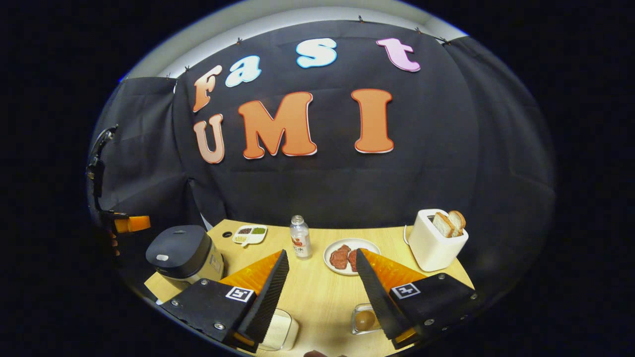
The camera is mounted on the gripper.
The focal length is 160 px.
Judging from the image, how far is the desk at (318, 293) from the spot at pixel (349, 80)? Measure in centimetres. Return JSON.
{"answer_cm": 85.5}
Find the distance between the desk at (318, 293) and the camera. Measure in centimetres. Return JSON.
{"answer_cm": 34.6}
Tell me how far into the scene the spot at pixel (209, 85) sits, measured from the camera. Measure in centimetres. Return JSON.
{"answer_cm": 54.2}
How far is the spot at pixel (392, 199) from where the picture was taken? Measure in centimetres. Return JSON.
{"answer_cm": 65.8}
How much extra distance from the camera does the spot at pixel (207, 219) have compared with the spot at pixel (371, 229)? Measure in centimetres. Return JSON.
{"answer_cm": 16.1}
